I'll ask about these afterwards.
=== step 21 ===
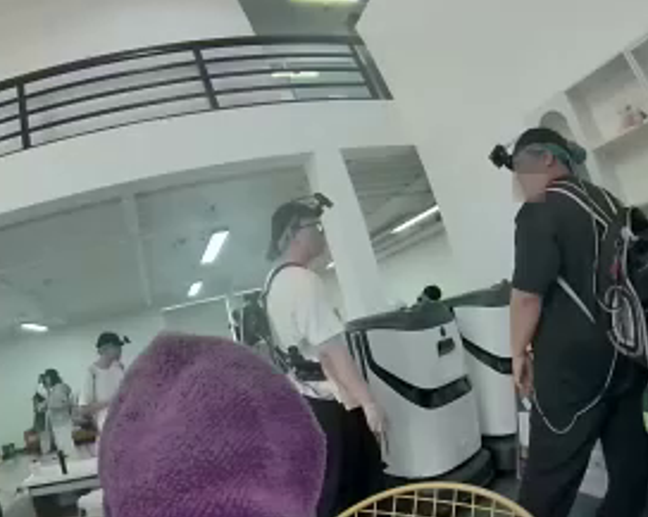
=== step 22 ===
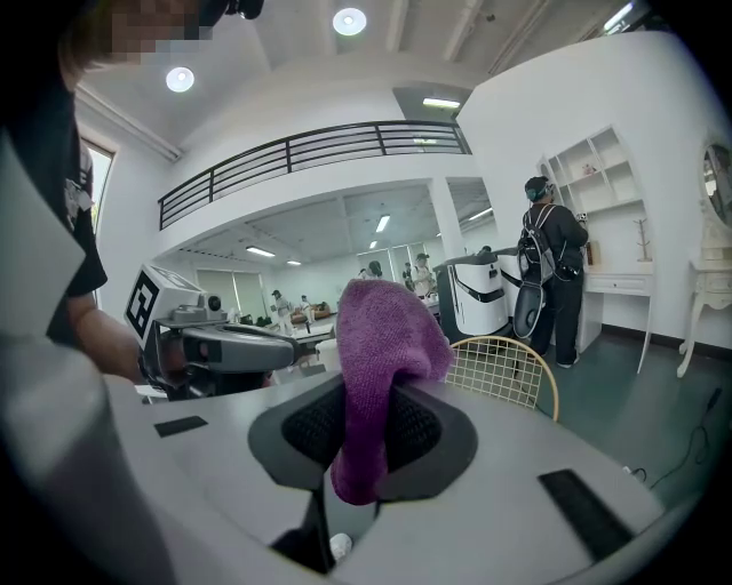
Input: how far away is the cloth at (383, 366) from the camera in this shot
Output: 0.3 feet
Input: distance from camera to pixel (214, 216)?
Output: 7.3 feet
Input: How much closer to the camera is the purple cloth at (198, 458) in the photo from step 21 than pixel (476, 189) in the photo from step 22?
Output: 10.5 feet
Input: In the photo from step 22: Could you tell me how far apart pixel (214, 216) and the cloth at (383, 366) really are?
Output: 11.7 feet
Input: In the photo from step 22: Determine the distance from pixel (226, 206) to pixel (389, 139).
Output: 9.7 feet
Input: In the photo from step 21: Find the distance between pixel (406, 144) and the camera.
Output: 11.0 feet
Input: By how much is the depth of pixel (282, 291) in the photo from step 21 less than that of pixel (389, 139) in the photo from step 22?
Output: 2.6 feet
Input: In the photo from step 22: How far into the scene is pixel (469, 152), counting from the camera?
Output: 7.8 feet
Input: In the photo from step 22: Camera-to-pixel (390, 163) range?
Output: 7.5 feet
